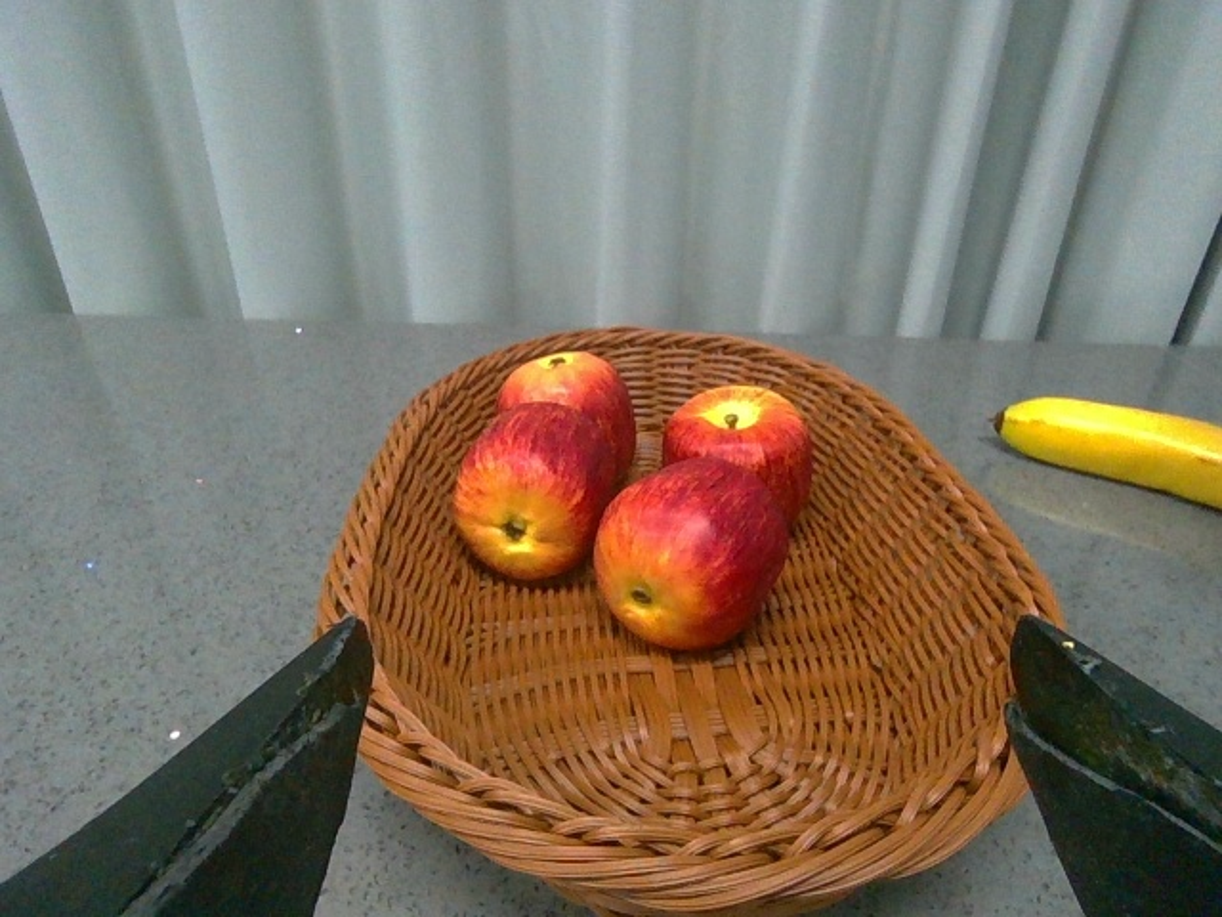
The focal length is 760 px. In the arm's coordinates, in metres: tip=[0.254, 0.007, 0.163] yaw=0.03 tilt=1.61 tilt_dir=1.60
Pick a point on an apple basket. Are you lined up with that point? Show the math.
Apple basket: at (812, 759)
Spot straight below the gripper: below the image
Gap right in the image: about 0.061 m
Gap up in the image: about 0.097 m
Image right, in the arm's axes = (cos(yaw), sin(yaw)) = (cos(0.03), sin(0.03)) = (1.000, 0.030)
Image up, in the arm's axes = (-sin(yaw), cos(yaw)) = (-0.030, 1.000)
Move = gap right * image right + gap up * image up = 0.061 * (1.000, 0.030) + 0.097 * (-0.030, 1.000) = (0.058, 0.099) m
Goal = tip + move = (0.254, 0.007) + (0.058, 0.099) = (0.312, 0.106) m
Distance to move = sqrt(0.058^2 + 0.099^2) = 0.115 m
Lined up (within 0.02 m)? 0.115 >= 0.02, so no
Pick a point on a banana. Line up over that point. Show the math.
Banana: at (1169, 453)
Spot straight below the gripper: below the image
Gap right in the image: about 0.303 m
Gap up in the image: about 0.292 m
Image right, in the arm's axes = (cos(yaw), sin(yaw)) = (cos(0.03), sin(0.03)) = (1.000, 0.030)
Image up, in the arm's axes = (-sin(yaw), cos(yaw)) = (-0.030, 1.000)
Move = gap right * image right + gap up * image up = 0.303 * (1.000, 0.030) + 0.292 * (-0.030, 1.000) = (0.294, 0.301) m
Goal = tip + move = (0.254, 0.007) + (0.294, 0.301) = (0.548, 0.308) m
Distance to move = sqrt(0.294^2 + 0.301^2) = 0.421 m
Already lined up (within 0.02 m)? 0.421 >= 0.02, so no
